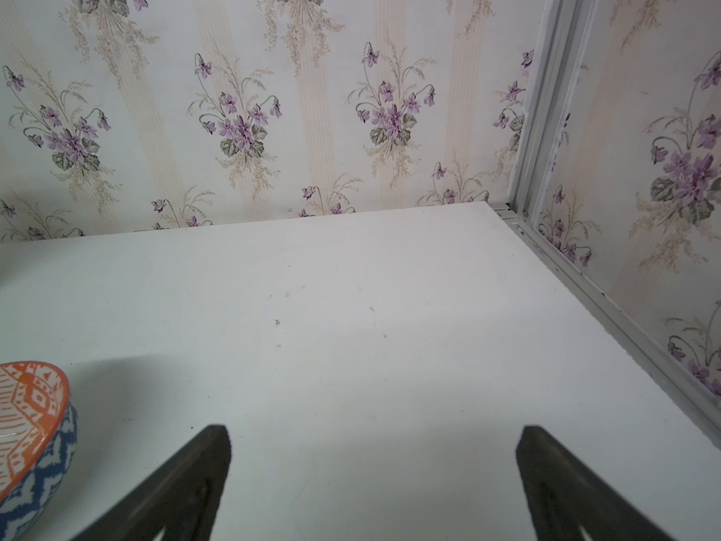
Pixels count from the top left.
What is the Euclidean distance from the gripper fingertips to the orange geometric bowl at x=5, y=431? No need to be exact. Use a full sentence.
Measured at the fingertips, my distance to the orange geometric bowl at x=5, y=431 is 26 centimeters.
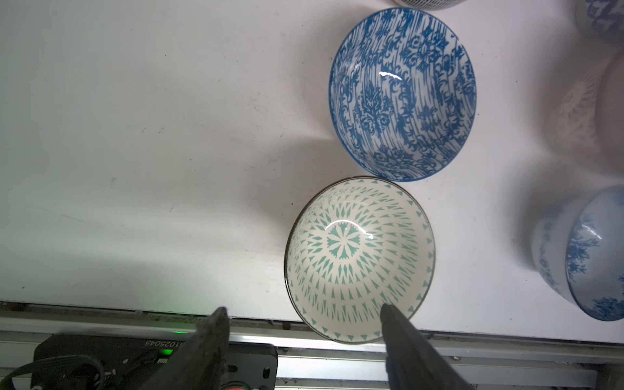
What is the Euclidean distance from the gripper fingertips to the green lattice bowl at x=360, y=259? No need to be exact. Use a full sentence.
Measured at the fingertips, my distance to the green lattice bowl at x=360, y=259 is 13 centimeters.
